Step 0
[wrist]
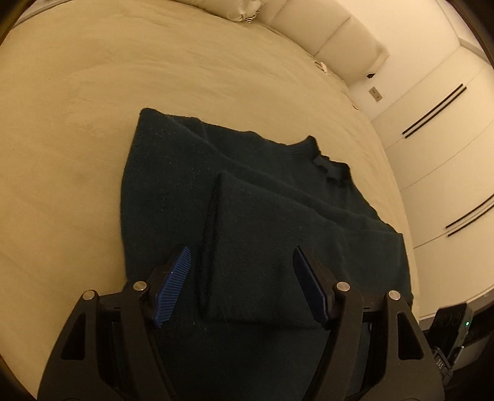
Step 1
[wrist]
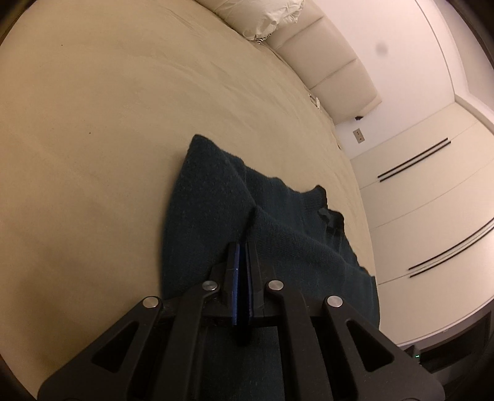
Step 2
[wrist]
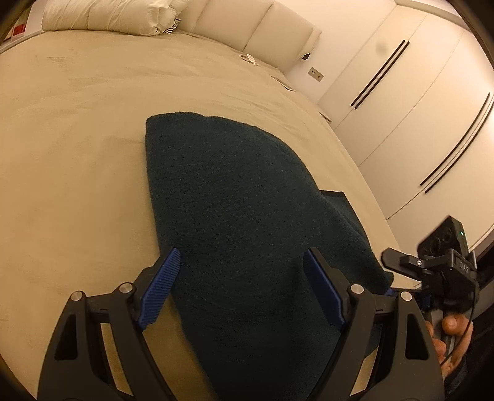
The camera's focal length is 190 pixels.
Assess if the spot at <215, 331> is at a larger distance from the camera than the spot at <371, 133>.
no
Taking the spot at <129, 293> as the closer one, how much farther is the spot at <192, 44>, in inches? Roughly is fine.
26 inches
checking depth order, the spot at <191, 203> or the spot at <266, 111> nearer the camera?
the spot at <191, 203>
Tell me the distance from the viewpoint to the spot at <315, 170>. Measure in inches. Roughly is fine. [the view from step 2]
15 inches
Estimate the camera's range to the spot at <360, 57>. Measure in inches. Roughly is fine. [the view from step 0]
45 inches
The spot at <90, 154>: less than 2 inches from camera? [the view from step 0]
no
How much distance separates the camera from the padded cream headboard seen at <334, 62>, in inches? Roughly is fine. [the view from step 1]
48 inches
